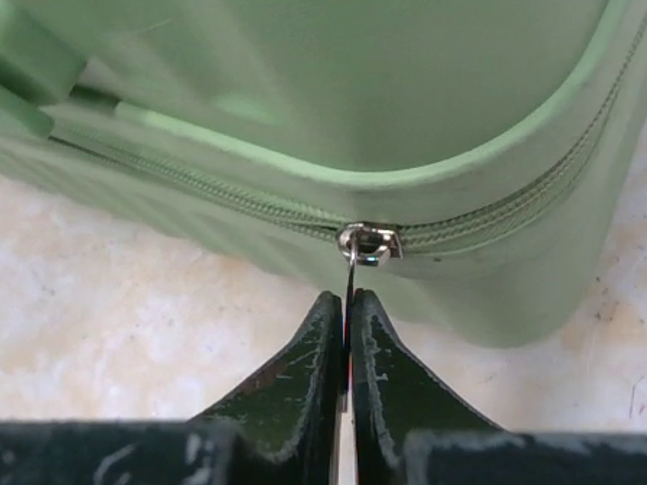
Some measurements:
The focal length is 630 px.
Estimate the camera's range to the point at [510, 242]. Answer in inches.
5.4 inches, roughly.

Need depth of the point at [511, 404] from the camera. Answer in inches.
Maybe 9.2 inches.

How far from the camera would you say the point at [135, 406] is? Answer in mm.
Its depth is about 301 millimeters.

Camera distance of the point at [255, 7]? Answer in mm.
Maybe 91 millimeters.

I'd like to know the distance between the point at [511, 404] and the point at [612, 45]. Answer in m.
About 0.157 meters.

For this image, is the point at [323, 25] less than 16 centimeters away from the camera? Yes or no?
Yes.

